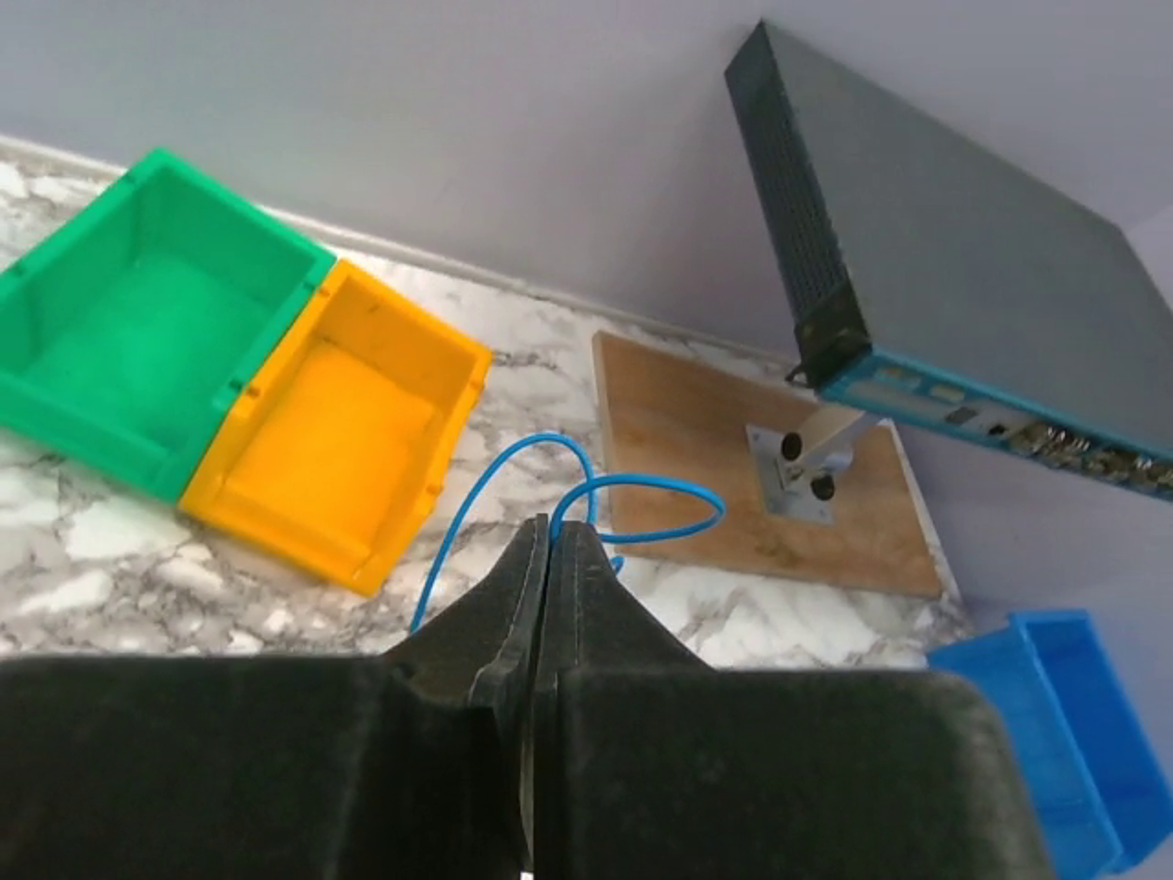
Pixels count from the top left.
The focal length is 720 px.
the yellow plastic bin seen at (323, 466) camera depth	48cm
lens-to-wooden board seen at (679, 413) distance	69cm
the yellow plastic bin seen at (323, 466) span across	12cm
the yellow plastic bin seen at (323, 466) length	18cm
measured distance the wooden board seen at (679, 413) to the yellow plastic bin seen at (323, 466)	34cm
